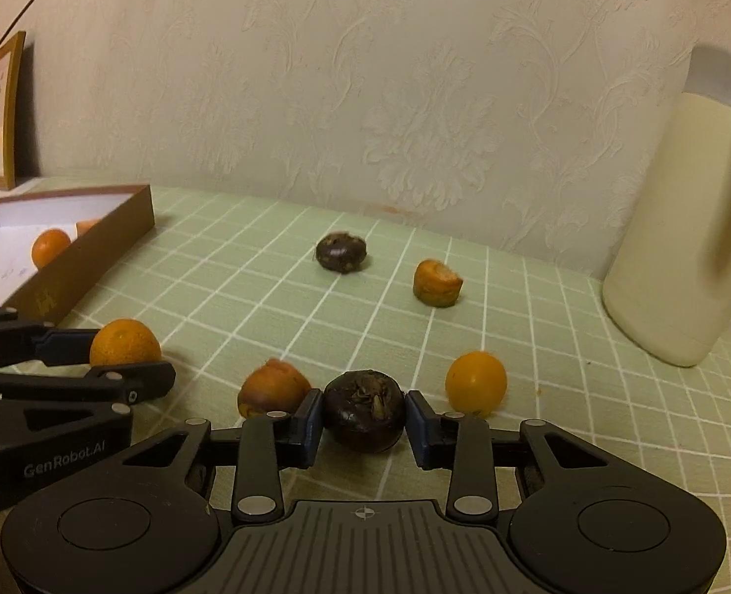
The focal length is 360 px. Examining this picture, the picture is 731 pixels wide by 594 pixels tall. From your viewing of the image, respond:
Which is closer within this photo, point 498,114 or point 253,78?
point 498,114

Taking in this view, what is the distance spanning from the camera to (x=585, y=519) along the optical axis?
0.046 meters

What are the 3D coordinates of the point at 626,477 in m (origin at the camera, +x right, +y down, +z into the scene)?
(0.053, 0.036, 0.055)

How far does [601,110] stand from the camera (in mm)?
272

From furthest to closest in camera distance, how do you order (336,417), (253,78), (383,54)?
1. (253,78)
2. (383,54)
3. (336,417)

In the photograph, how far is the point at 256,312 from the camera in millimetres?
242

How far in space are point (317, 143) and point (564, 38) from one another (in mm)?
287

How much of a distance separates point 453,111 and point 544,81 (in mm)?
98

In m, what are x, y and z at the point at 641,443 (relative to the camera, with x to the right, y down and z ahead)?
(0.174, 0.090, 0.171)

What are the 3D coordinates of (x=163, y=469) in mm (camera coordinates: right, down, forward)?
(-41, 35, 61)

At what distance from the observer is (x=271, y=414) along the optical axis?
9.9 cm

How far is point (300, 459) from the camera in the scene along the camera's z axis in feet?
0.308

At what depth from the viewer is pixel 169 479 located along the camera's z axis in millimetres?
58

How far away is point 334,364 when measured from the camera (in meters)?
0.211

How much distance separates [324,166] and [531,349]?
290mm

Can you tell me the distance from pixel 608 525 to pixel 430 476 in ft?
0.401

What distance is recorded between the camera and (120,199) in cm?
31.7

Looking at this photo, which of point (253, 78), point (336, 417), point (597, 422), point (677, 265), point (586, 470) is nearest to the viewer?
point (586, 470)

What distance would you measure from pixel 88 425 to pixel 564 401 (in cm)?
23.9

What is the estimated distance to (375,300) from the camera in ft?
0.871

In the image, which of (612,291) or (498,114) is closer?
(612,291)

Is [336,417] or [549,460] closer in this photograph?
[549,460]

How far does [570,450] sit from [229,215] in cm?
36.8
